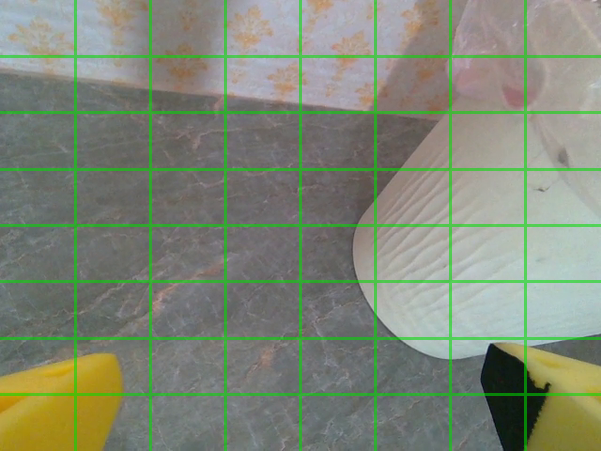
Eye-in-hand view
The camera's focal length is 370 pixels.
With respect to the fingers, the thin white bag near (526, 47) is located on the right.
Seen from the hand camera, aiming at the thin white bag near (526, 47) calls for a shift up.
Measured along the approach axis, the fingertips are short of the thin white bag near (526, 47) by 187 mm.
